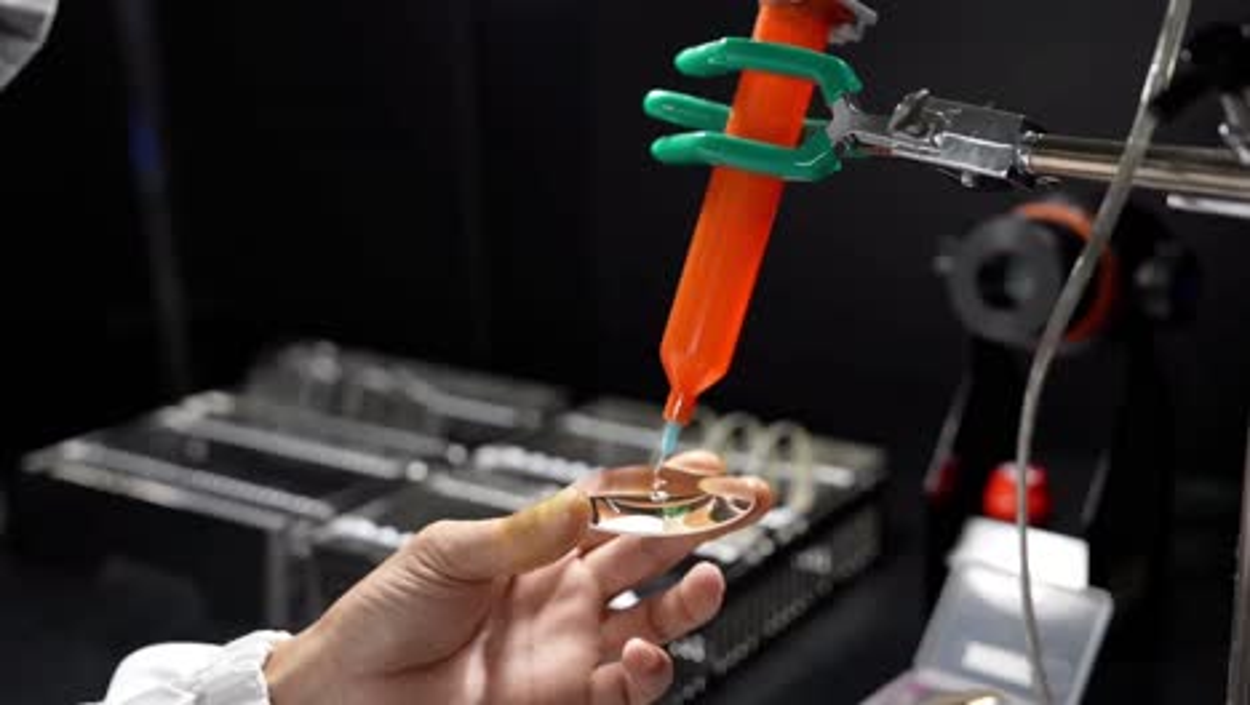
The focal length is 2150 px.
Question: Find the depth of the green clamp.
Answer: 0.718 meters

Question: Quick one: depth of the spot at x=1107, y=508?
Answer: 0.870 meters

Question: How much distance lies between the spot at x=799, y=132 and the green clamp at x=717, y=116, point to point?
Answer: 0.028 meters

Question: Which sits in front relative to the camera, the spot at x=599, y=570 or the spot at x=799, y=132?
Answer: the spot at x=799, y=132

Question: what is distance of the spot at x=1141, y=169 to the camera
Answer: 0.659 meters

